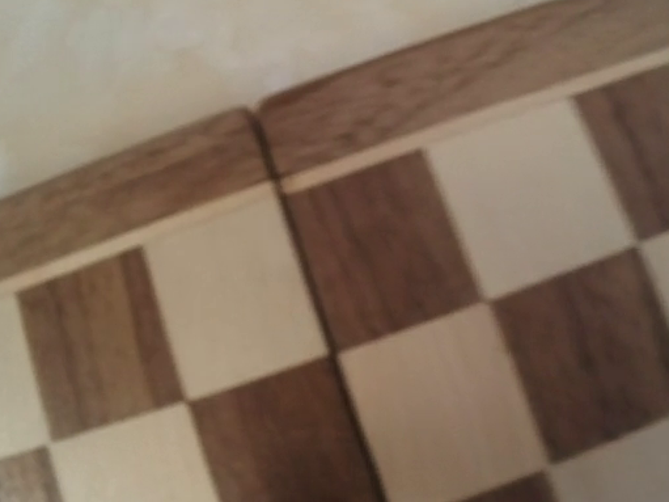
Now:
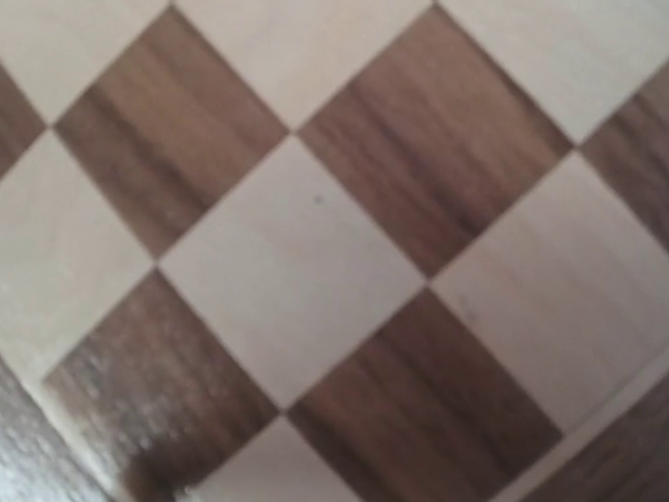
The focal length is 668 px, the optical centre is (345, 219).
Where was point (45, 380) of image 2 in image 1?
out of view
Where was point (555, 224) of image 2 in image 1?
out of view
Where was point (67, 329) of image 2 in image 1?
out of view
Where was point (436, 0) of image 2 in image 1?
out of view
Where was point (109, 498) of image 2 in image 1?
out of view
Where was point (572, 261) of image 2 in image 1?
out of view
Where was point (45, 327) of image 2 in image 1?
out of view
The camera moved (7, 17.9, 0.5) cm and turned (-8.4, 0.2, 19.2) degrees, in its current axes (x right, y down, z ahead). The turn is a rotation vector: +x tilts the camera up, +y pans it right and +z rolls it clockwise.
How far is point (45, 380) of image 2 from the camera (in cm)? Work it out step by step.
Same point in image 1: out of view, so can't triangulate
Estimated depth ≈ 14.3 cm
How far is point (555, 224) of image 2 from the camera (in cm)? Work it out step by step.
Same point in image 1: out of view, so can't triangulate
Estimated depth ≈ 12.6 cm
